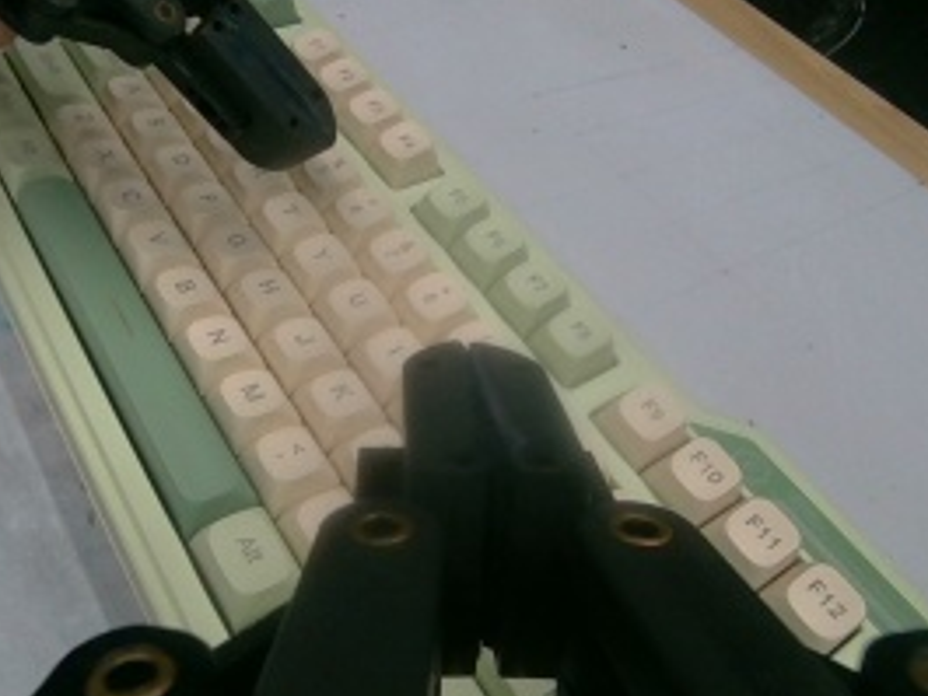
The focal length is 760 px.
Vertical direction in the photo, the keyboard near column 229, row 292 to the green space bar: down.
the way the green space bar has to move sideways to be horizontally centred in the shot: right.
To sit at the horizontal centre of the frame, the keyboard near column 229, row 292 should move right.
